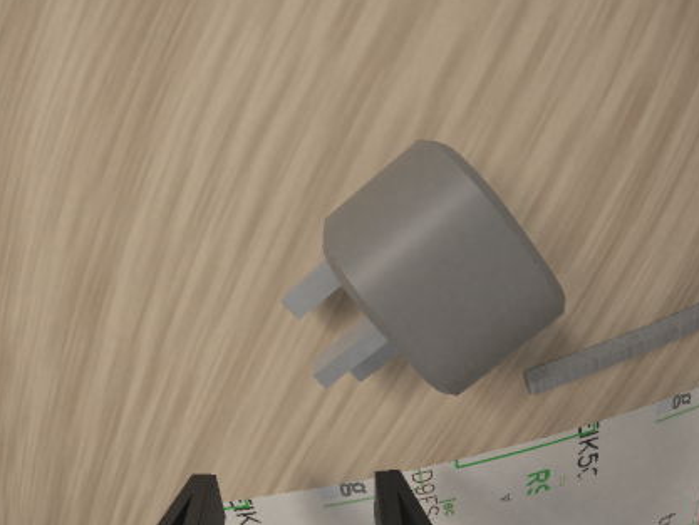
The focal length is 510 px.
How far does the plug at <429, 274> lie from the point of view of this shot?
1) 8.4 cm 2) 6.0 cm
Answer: 1
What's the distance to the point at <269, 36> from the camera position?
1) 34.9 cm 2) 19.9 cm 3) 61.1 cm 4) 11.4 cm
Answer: 4
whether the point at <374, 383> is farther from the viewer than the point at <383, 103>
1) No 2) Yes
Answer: 2
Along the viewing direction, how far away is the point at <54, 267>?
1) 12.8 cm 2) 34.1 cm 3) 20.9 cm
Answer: 1
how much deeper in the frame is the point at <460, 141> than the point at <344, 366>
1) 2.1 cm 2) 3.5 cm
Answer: 1
